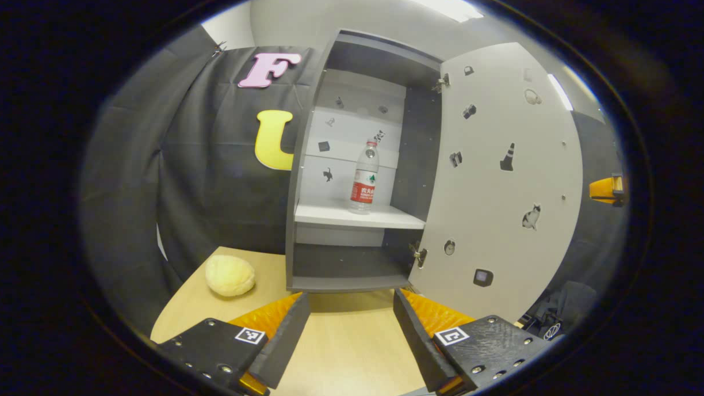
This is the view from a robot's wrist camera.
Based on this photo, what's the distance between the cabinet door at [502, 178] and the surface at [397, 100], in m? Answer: 0.550
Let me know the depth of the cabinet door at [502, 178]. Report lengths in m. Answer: 0.224
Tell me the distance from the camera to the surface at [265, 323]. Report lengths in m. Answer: 0.078
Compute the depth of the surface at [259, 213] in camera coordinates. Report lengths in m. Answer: 0.699
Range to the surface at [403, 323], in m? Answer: 0.098
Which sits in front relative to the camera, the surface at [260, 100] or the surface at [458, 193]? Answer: surface at [458, 193]
